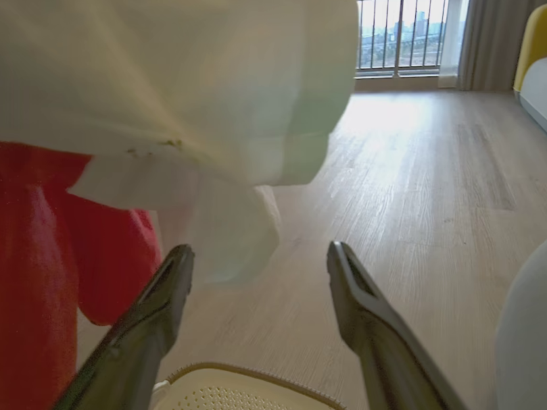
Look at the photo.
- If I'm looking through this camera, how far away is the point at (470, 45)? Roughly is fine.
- 2.9 m.
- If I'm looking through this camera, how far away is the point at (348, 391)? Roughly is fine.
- 0.6 m.
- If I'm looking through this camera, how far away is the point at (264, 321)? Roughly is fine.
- 0.8 m.
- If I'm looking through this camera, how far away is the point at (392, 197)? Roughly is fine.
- 1.3 m.
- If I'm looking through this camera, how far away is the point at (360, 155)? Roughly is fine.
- 1.7 m.
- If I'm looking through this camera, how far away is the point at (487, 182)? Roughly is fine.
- 1.3 m.
